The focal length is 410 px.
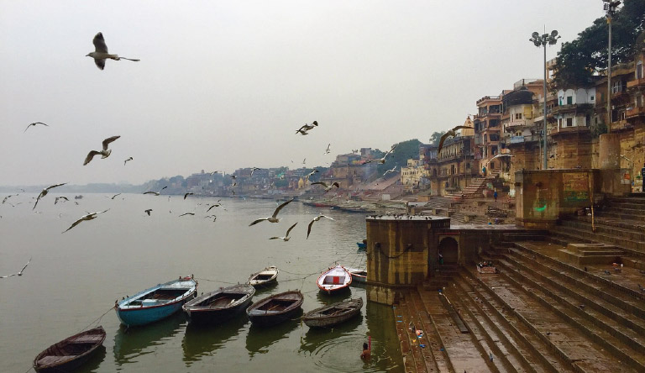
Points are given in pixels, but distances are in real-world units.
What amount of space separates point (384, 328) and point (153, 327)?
1053 cm

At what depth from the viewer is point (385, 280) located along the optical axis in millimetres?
18625

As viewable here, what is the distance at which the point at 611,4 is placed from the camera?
2025cm

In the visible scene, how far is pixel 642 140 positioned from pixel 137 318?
111 feet

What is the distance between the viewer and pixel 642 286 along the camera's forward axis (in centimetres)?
984

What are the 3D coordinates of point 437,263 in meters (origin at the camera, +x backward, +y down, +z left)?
(-18.41, 3.42, -5.10)

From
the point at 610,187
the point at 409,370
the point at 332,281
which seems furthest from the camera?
the point at 332,281

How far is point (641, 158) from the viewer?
29188 mm

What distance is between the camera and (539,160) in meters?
44.0

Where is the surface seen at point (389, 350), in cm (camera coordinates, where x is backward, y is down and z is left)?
(-1486, 590, -240)

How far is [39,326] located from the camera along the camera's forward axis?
20.4m

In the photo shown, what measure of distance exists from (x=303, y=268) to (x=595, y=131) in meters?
29.1

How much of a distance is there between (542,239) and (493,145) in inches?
1657

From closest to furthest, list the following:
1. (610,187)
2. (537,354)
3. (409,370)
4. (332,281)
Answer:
1. (537,354)
2. (409,370)
3. (610,187)
4. (332,281)

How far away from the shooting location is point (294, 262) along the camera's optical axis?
34469 mm

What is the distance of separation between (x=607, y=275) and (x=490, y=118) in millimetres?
49899

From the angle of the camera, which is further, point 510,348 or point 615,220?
point 615,220

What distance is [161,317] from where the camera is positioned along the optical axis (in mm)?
19359

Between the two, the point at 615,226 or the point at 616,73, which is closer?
the point at 615,226

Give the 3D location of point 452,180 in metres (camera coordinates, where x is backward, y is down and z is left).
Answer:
(-66.44, -1.01, -20.84)

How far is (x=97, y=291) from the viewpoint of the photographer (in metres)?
26.9

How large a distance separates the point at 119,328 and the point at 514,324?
1709 cm
